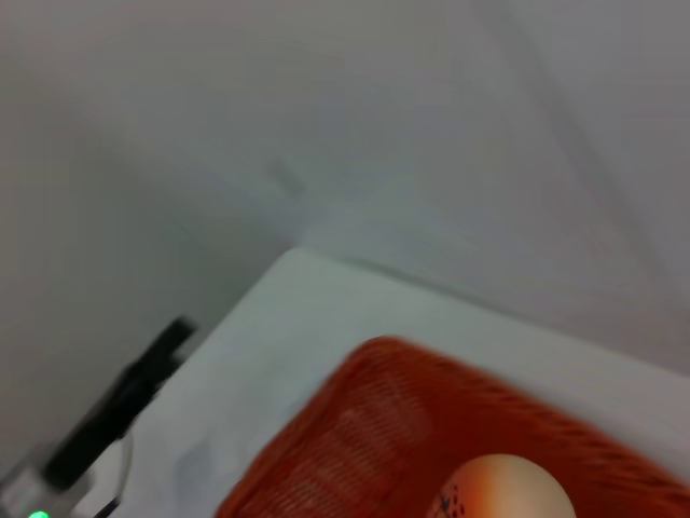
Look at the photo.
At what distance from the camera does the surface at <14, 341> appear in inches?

About 41.2 inches

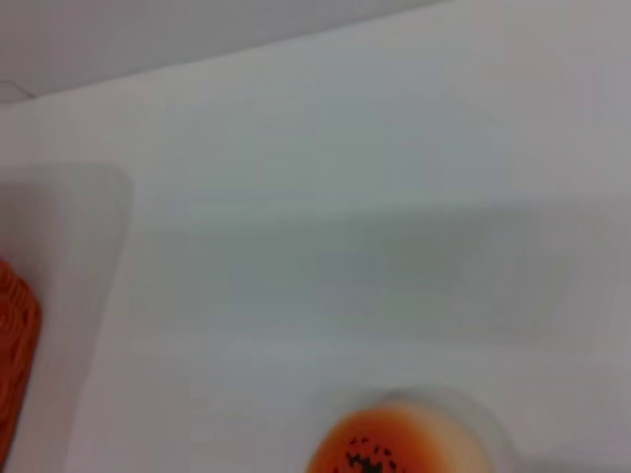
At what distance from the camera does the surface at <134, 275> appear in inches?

About 13.4 inches

